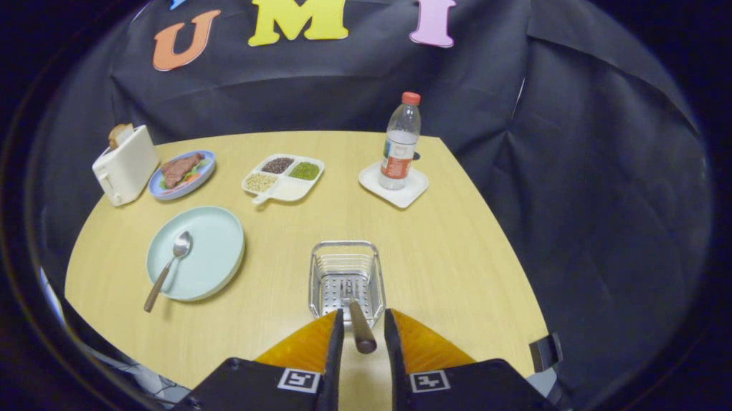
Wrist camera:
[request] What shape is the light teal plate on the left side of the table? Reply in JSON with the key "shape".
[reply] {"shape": "round"}
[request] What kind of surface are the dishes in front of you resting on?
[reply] They are resting on a light, wood-coloured tabletop.
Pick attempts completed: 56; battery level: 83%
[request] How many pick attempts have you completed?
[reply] You have asked about my completed pick attempts, and the count is 56.
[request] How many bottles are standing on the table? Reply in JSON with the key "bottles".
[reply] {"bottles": 1}
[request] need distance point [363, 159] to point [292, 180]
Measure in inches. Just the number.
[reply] 8
